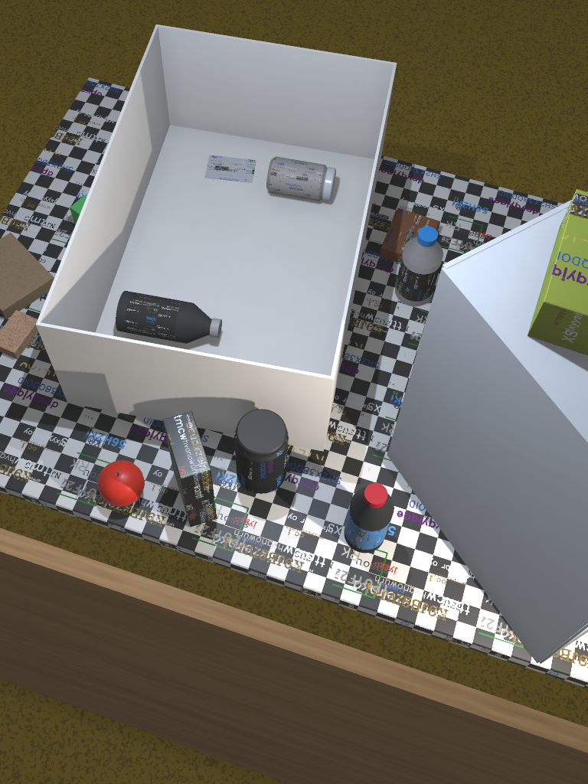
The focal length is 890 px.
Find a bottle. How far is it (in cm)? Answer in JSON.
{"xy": [164, 318], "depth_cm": 137.7}
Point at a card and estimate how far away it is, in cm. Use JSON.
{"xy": [230, 168], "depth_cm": 160.5}
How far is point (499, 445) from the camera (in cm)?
100.7
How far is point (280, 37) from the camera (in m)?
2.730
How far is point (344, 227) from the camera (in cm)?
154.9
